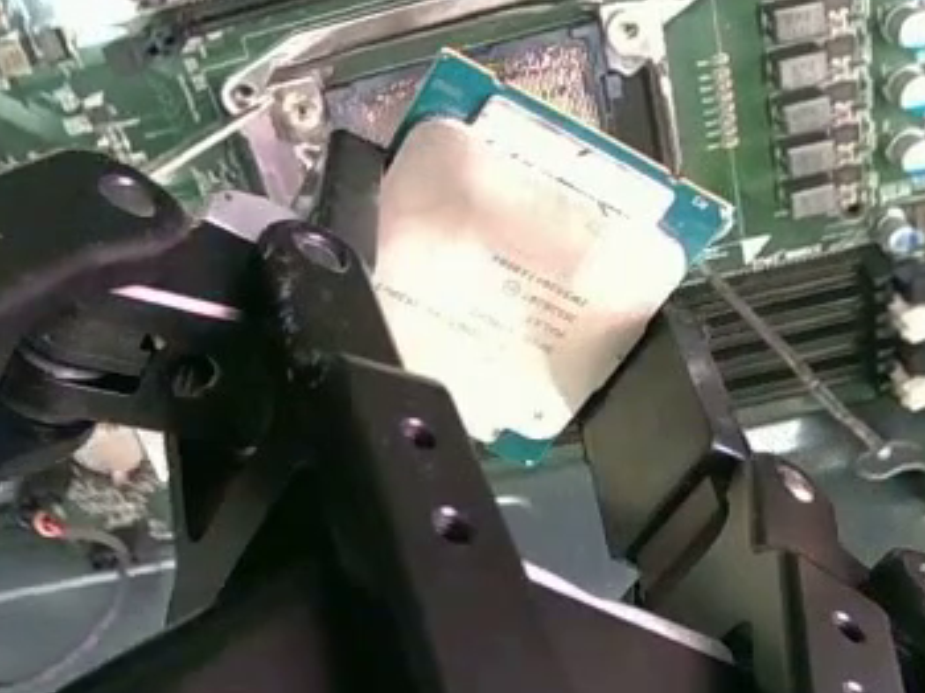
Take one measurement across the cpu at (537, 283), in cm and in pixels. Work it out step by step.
Physical size ≈ 4.2 cm
Endpoints: (381, 195), (636, 340)
Size in pixels = √((636 - 381)² + (340 - 195)²) = 293 px
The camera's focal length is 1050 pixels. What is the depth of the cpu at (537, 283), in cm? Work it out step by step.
Distance from the camera = focal length × physical size / size in pixels = 1050 × 4.2 / 293 = 15.1 cm
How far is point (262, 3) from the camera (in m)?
0.215
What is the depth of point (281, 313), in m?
0.102
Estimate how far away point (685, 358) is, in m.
0.144
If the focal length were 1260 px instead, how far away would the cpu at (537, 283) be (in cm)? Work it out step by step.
Distance from the camera = focal length × physical size / size in pixels = 1260 × 4.2 / 293 = 18.1 cm
